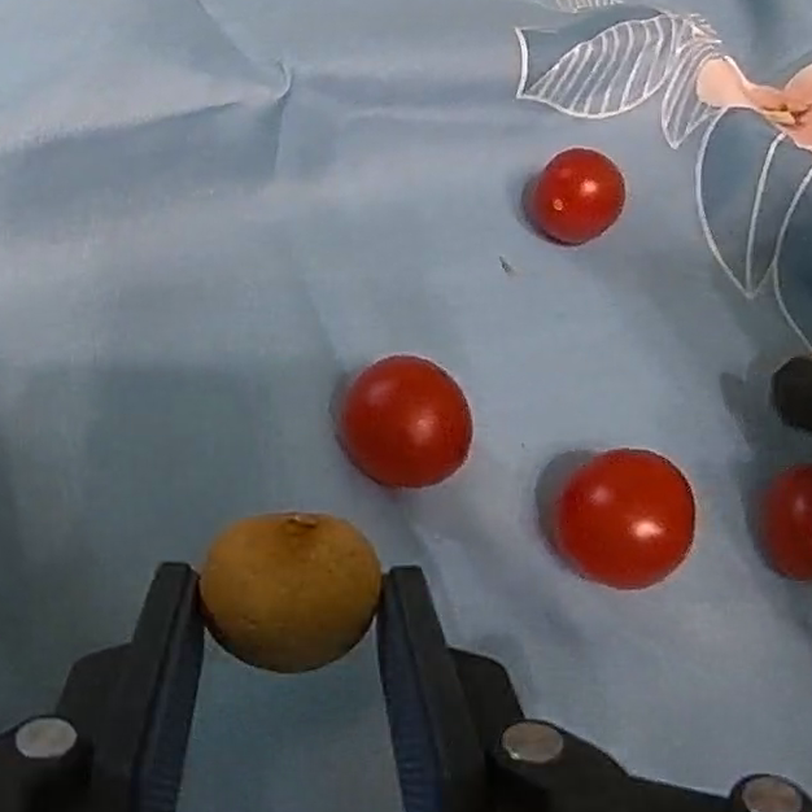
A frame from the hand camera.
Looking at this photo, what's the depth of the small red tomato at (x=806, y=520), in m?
I'd estimate 0.165 metres.
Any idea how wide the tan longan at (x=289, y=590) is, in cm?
Maybe 2.6 centimetres.
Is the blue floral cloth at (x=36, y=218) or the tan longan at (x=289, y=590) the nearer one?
Pretty sure it's the tan longan.
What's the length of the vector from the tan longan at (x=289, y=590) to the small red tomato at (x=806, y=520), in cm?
Around 13.8 centimetres.
